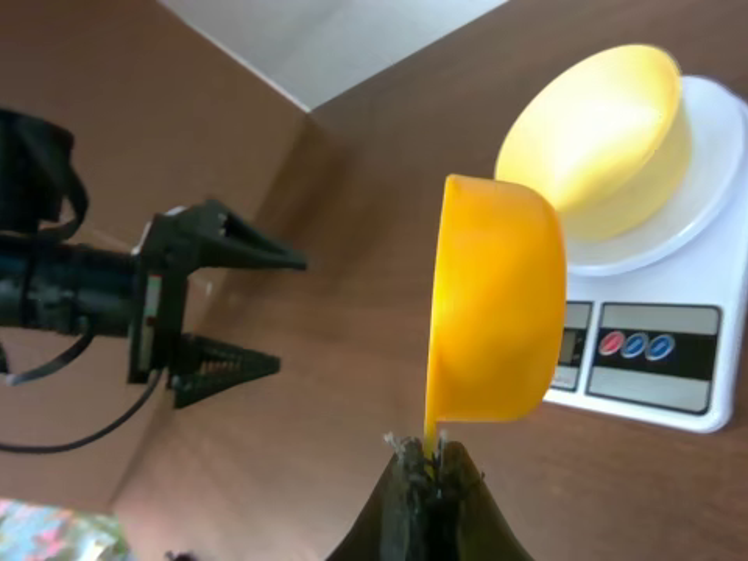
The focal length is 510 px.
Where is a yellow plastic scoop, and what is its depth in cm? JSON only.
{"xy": [499, 251], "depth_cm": 10.8}
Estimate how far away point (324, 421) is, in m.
0.490
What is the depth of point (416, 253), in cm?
51.3
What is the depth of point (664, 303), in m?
0.274
